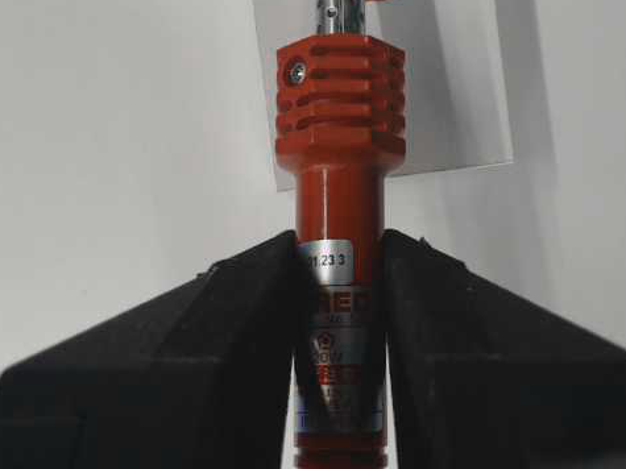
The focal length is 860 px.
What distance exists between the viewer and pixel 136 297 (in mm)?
214

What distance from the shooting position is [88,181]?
21.4 centimetres

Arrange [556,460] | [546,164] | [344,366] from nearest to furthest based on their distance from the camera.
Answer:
1. [556,460]
2. [344,366]
3. [546,164]

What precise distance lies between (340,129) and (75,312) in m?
0.097

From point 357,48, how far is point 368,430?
68 millimetres

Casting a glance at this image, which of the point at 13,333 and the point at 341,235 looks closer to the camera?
the point at 341,235

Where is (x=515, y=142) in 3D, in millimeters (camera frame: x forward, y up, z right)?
(210, 23, 50)

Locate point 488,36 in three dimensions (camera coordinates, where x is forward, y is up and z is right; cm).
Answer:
(19.7, 4.6, 4.1)

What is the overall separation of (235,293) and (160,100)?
0.111 m

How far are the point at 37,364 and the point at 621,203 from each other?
0.164m

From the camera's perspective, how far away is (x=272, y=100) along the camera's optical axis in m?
0.199

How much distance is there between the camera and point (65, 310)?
21.5cm

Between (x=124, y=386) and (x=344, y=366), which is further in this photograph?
(x=344, y=366)

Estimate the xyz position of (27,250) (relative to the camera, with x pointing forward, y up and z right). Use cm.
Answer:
(21.5, -0.4, -7.1)

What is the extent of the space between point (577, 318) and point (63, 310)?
0.417 ft

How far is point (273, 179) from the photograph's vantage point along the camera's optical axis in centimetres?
21.2

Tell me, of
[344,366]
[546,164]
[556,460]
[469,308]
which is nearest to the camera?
[556,460]

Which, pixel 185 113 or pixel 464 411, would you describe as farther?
pixel 185 113

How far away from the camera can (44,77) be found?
0.214 metres

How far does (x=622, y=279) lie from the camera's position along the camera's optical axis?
0.688ft

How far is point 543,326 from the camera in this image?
9.5 cm

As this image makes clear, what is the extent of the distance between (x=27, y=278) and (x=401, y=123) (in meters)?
0.109

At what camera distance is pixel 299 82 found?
0.515ft
